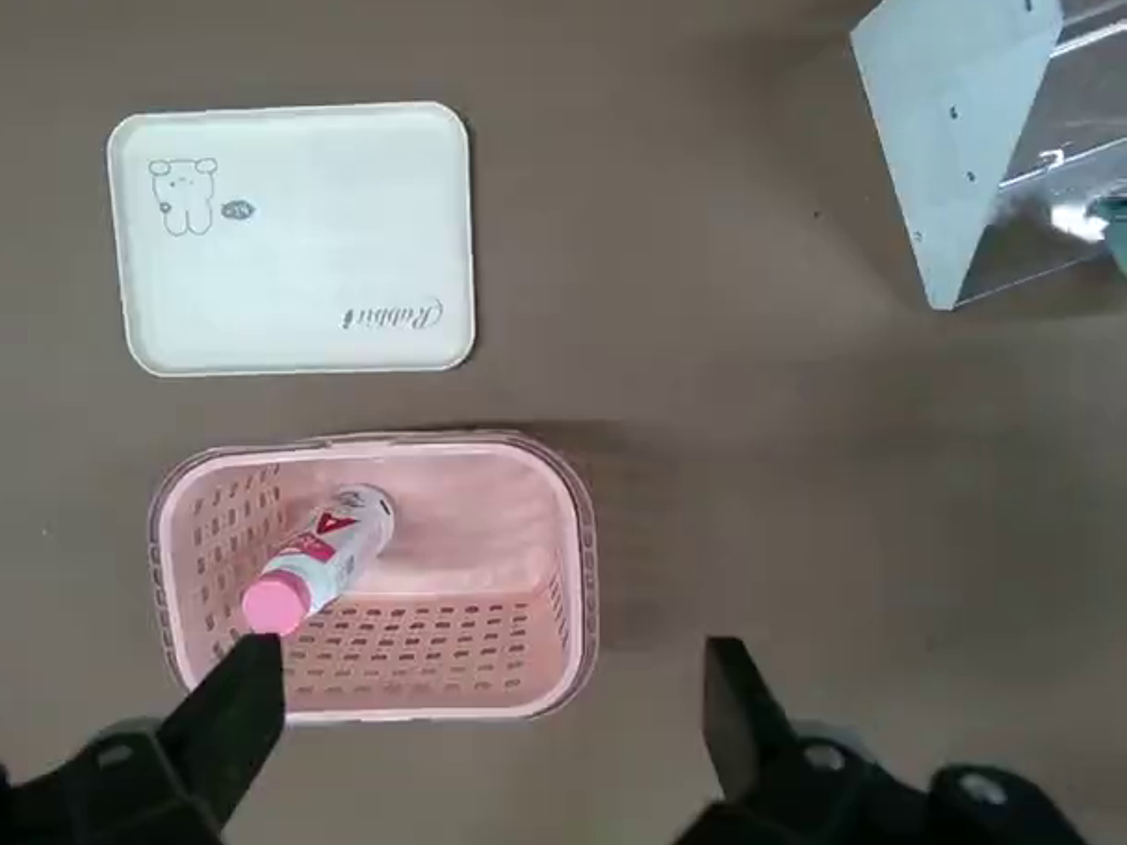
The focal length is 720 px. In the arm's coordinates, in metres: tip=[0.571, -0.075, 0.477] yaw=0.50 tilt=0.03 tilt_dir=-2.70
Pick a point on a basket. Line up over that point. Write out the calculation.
Basket: at (559, 515)
Where the gripper would land: (550, 402)
Gap right in the image: about 0.010 m
Gap up in the image: about -0.058 m
Image right, in the arm's axes = (cos(yaw), sin(yaw)) = (cos(0.50), sin(0.50)) = (0.878, 0.479)
Image up, in the arm's axes = (-sin(yaw), cos(yaw)) = (-0.479, 0.878)
Move = gap right * image right + gap up * image up = 0.010 * (0.878, 0.479) + (-0.058) * (-0.479, 0.878) = (0.037, -0.046) m
Target = tip + move = (0.571, -0.075) + (0.037, -0.046) = (0.608, -0.121) m
Length of the move = sqrt(0.037^2 + (-0.046)^2) = 0.059 m
Lined up before moving (within 0.02 m)? 0.059 >= 0.02, so no
